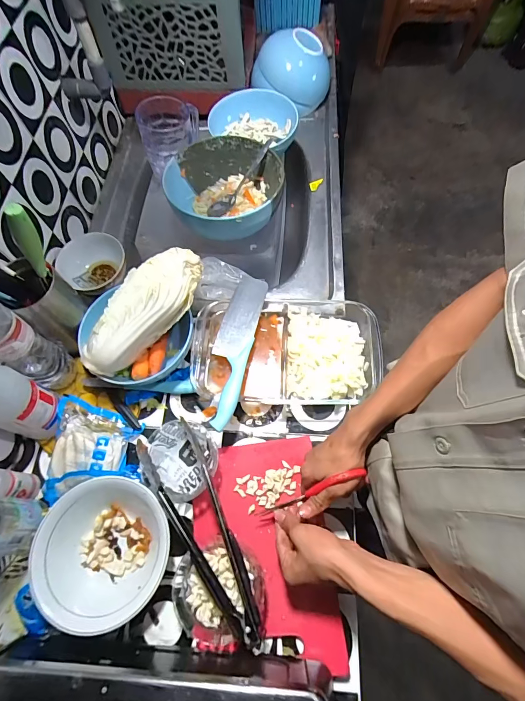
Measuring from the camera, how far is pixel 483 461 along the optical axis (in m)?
0.28

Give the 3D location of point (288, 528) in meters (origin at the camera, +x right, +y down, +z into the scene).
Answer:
(0.032, 0.225, 0.443)

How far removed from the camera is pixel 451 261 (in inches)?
63.10

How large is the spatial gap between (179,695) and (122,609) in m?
0.12

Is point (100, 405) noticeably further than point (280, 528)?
Yes

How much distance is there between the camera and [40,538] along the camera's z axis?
43.9cm

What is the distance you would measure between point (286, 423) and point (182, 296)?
0.808 feet

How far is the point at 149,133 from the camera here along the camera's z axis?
0.59m

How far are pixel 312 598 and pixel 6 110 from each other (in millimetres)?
769

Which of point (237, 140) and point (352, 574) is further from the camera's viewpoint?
point (237, 140)

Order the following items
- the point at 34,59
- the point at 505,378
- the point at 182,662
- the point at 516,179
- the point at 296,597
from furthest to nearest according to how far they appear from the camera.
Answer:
the point at 34,59
the point at 296,597
the point at 182,662
the point at 516,179
the point at 505,378

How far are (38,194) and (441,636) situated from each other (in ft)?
2.43

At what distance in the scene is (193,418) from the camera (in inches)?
21.78

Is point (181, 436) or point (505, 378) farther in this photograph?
point (181, 436)

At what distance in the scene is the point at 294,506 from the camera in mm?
466

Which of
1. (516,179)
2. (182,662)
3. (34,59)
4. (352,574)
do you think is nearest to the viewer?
(516,179)

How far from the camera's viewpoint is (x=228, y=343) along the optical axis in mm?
535

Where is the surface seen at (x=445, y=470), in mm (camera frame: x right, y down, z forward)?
(159, 105, 306)

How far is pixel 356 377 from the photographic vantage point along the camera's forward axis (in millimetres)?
538

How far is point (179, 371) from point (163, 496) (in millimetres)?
197

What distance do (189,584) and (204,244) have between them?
52.5 centimetres

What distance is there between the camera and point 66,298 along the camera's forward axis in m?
0.52

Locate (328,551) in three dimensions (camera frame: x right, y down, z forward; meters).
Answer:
(0.071, 0.218, 0.380)
